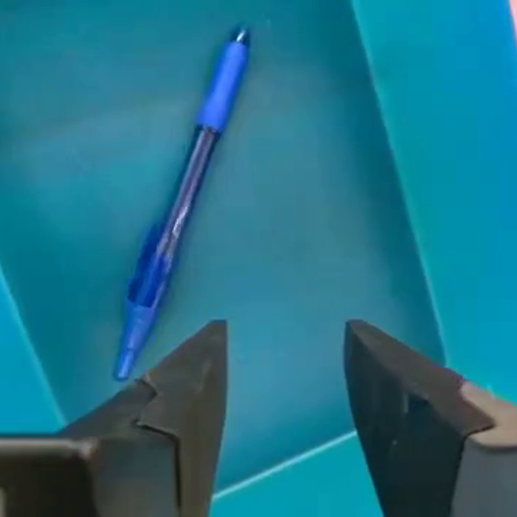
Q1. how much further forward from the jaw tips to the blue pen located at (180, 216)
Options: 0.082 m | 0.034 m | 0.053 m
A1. 0.082 m

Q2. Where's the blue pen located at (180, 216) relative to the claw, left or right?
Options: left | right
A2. left

